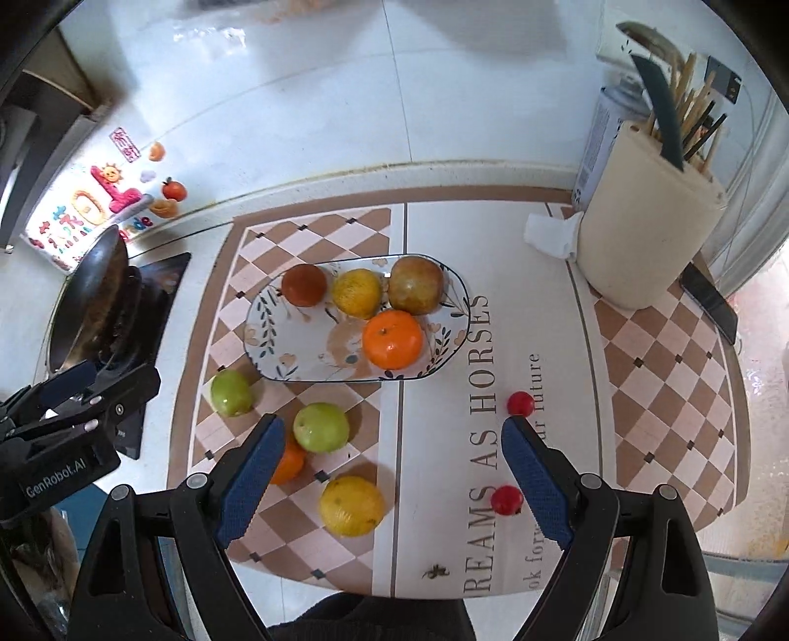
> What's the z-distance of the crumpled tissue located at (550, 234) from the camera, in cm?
37.1 centimeters.
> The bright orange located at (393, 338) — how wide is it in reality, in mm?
63 millimeters.
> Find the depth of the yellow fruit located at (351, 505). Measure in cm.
23.7 centimeters.
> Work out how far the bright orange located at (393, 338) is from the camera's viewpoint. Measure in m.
0.296 meters.
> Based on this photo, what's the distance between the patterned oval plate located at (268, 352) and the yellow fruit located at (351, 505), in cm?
21.5 centimeters.
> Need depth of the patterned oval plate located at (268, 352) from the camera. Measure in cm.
36.2 centimeters.
